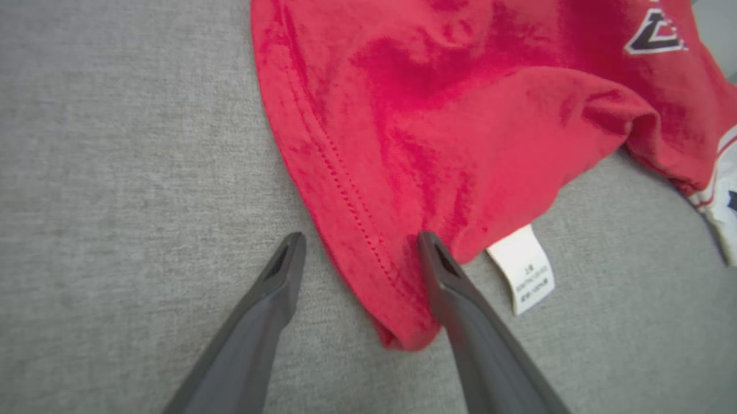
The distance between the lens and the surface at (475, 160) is 110 mm.
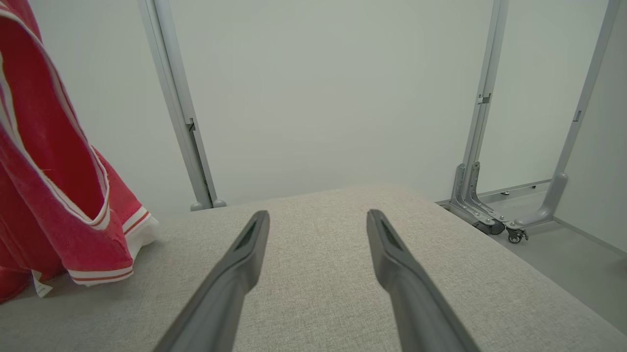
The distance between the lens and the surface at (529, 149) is 1021 mm.
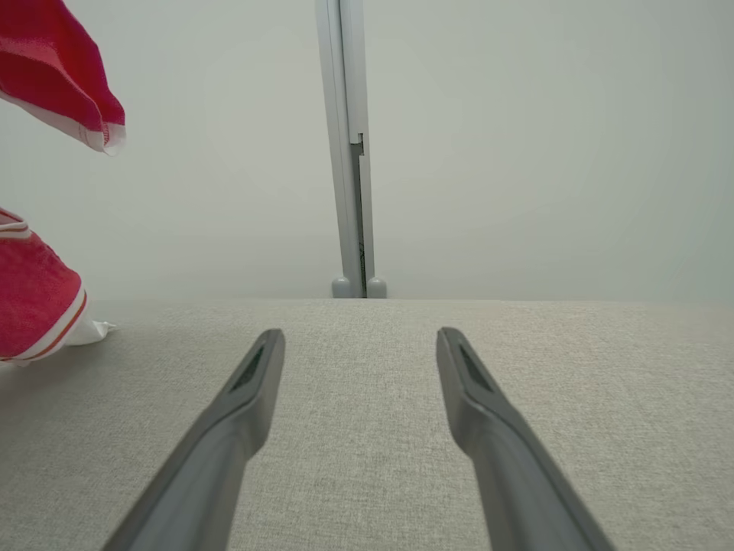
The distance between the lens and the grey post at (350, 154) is 645 mm.
